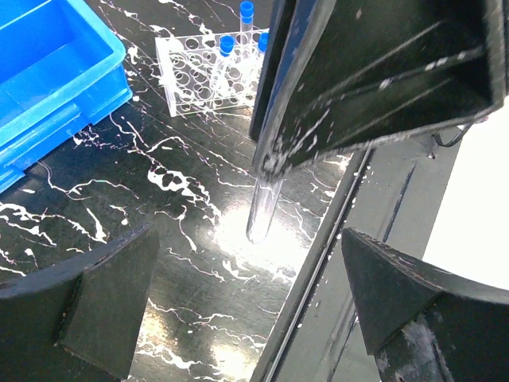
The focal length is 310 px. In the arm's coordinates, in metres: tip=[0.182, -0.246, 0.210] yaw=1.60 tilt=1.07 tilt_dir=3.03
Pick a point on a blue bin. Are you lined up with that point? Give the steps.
Blue bin: at (44, 48)
Spot straight below the gripper: (208, 244)
Gap right in the picture ≈ -0.175 m
Gap up in the picture ≈ 0.192 m
Picture right, in the arm's axes = (cos(yaw), sin(yaw)) = (cos(1.60), sin(1.60)) = (-0.029, 1.000)
Picture up, in the arm's axes = (-sin(yaw), cos(yaw)) = (-1.000, -0.029)
Move = gap right × picture right + gap up × picture up = -0.175 × (-0.029, 1.000) + 0.192 × (-1.000, -0.029) = (-0.187, -0.181) m
Target = tip + move = (0.182, -0.246) + (-0.187, -0.181) = (-0.005, -0.427) m
Length of the move = √((-0.187)² + (-0.181)²) = 0.260 m
Lined up (within 0.02 m)? 0.260 ≥ 0.02, so no
